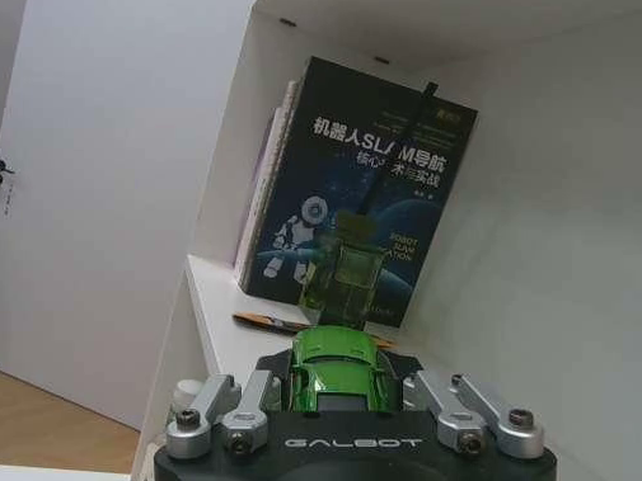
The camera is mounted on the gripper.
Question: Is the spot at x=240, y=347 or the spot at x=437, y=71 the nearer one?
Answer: the spot at x=240, y=347

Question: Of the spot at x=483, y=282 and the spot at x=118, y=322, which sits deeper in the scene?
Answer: the spot at x=118, y=322

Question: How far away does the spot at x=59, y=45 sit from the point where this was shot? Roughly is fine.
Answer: 209 centimetres

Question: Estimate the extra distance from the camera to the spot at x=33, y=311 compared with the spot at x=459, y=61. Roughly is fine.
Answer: 163 centimetres

